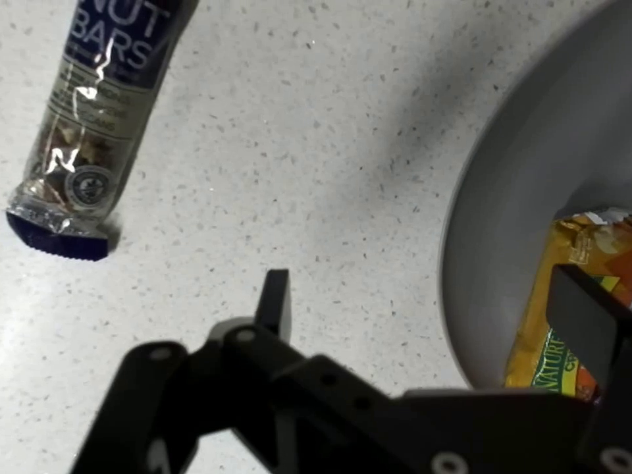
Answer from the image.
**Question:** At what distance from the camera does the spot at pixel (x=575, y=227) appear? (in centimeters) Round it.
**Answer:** 22 centimeters.

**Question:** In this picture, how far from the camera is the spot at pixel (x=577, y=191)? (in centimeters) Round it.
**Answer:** 23 centimeters.

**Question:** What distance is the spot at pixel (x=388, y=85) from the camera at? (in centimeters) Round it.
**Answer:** 21 centimeters.

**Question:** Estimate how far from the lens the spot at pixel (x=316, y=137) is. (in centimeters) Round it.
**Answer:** 22 centimeters.

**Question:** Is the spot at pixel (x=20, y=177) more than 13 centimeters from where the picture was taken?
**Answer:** Yes.

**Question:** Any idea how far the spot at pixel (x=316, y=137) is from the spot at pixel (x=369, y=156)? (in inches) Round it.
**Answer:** 1 inch.

